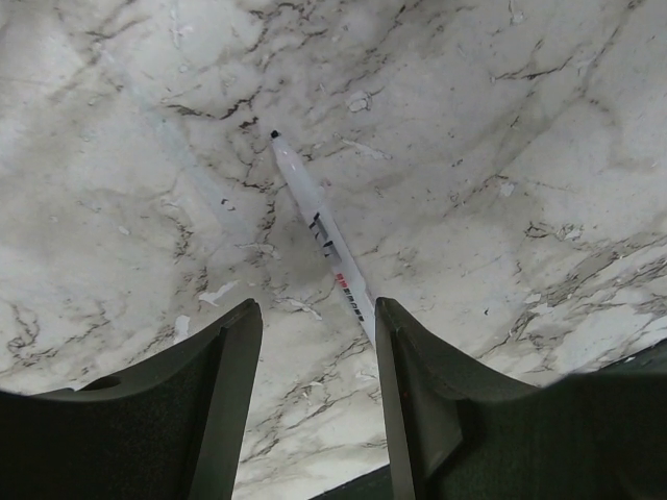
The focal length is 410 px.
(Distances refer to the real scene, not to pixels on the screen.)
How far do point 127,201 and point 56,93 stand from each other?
3.9 centimetres

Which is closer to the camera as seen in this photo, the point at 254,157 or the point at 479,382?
the point at 479,382

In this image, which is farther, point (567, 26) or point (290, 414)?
point (290, 414)

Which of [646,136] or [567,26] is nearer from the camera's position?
[567,26]

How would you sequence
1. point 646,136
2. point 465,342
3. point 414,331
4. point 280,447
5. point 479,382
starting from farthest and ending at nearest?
1. point 280,447
2. point 465,342
3. point 646,136
4. point 414,331
5. point 479,382

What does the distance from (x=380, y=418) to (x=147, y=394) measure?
0.198m

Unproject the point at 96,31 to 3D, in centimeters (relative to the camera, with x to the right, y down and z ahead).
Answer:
(-7.1, -6.6, 11.9)

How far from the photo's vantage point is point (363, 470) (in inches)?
10.50

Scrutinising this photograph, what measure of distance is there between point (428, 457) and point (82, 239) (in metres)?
0.145

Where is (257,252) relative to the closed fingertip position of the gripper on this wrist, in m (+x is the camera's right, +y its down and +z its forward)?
(-0.025, -0.020, 0.018)

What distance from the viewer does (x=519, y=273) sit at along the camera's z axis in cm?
19.4

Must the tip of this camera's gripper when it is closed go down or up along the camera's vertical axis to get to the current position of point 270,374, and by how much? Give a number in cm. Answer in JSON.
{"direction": "down", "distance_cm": 4.2}

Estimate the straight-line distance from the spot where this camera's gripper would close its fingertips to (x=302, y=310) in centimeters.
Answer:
4.0

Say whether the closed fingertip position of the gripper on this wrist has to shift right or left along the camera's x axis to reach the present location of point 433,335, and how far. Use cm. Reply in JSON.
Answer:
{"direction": "right", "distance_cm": 3.2}

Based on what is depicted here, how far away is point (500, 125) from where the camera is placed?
153mm

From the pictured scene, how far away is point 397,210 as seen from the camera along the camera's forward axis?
0.167 meters

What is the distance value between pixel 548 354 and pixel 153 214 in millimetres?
217

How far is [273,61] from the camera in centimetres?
13.0

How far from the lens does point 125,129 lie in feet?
0.441

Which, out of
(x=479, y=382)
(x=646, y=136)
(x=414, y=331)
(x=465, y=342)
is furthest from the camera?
(x=465, y=342)

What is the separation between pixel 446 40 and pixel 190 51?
0.271 feet

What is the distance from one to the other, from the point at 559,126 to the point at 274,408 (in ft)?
0.624

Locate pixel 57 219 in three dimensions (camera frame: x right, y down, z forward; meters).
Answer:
(-0.102, -0.013, 0.147)

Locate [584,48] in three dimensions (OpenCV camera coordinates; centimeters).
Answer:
(8.7, -7.3, 14.2)

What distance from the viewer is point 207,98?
0.438ft

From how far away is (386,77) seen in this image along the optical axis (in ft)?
0.453

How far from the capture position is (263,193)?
0.154 metres
